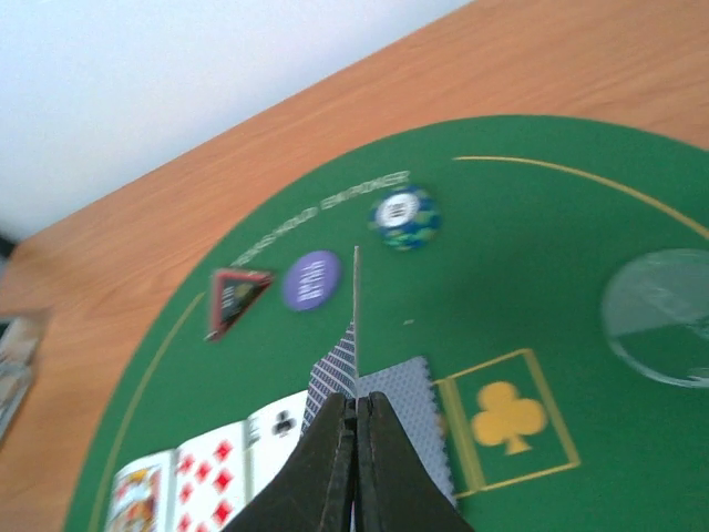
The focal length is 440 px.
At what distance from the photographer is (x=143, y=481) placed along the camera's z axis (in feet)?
0.96

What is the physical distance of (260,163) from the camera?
1.428 ft

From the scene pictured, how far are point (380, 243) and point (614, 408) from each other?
16.6 cm

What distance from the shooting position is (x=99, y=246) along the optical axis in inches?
21.20

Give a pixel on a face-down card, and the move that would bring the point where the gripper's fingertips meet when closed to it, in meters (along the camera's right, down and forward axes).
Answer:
[415,405], offset (0.031, 0.040, 0.128)

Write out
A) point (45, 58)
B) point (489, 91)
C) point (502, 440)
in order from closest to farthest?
point (502, 440) < point (489, 91) < point (45, 58)

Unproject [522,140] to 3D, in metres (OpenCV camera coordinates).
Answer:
(0.108, -0.080, 0.278)

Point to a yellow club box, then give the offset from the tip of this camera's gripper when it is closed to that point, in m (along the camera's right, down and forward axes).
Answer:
[507, 418], offset (0.071, 0.040, 0.106)

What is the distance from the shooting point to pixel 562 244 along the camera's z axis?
230 mm

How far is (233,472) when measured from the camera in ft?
0.86

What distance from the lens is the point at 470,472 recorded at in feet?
0.65

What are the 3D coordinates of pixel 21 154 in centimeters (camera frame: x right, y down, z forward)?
(-44.0, -14.5, 56.7)

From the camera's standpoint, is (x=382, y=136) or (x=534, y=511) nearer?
(x=534, y=511)

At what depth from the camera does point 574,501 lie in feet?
0.57

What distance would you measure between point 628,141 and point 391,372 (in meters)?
0.18

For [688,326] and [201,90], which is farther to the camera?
[201,90]

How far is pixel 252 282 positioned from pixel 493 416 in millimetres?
202

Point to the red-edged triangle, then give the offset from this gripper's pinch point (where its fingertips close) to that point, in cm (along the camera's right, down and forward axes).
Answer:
[236, 297], offset (-9.2, -0.7, 23.7)

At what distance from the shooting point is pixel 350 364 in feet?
0.31

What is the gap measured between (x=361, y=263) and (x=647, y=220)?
0.541 ft
